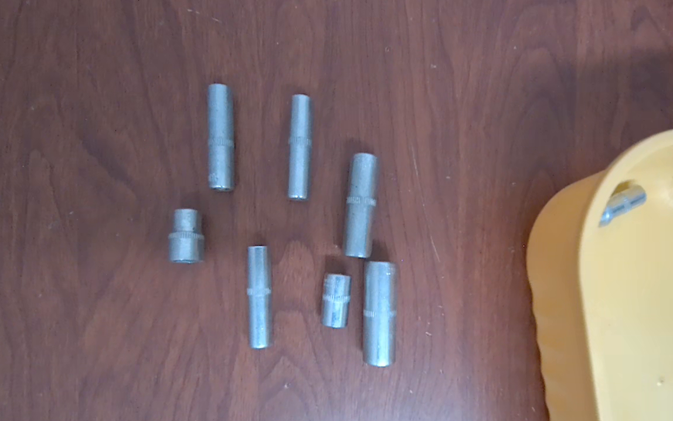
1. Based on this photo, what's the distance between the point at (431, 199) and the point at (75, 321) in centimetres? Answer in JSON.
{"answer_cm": 18.6}
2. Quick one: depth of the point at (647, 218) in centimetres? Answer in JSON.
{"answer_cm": 20.9}
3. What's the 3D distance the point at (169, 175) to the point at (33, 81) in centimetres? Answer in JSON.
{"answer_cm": 7.3}
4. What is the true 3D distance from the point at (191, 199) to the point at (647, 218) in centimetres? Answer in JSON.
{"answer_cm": 24.9}
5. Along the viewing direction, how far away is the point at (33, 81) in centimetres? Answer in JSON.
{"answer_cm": 20.6}
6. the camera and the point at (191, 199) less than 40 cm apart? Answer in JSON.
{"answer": true}
